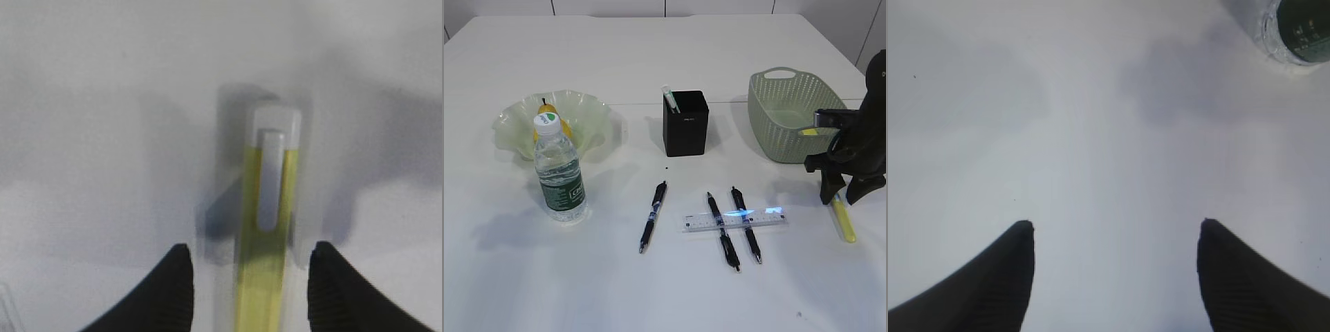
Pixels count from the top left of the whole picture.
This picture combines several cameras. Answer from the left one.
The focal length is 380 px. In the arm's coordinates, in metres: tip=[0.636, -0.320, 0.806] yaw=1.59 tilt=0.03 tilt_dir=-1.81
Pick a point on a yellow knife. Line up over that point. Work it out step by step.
Yellow knife: at (262, 267)
Going straight down, the gripper lands at: (248, 252)
Gap right in the picture ~ 0.005 m
Gap up in the picture ~ -0.006 m
Picture right, in the arm's axes = (cos(yaw), sin(yaw)) = (cos(1.59), sin(1.59)) = (-0.019, 1.000)
Picture up, in the arm's axes = (-sin(yaw), cos(yaw)) = (-1.000, -0.019)
Move = gap right * picture right + gap up * picture up = 0.005 * (-0.019, 1.000) + (-0.006) * (-1.000, -0.019) = (0.006, 0.005) m
Goal = tip + move = (0.636, -0.320) + (0.006, 0.005) = (0.642, -0.315) m
Distance to move = sqrt(0.006**2 + 0.005**2) = 0.008 m
Lined up before moving (within 0.02 m)? 0.008 < 0.02, so yes
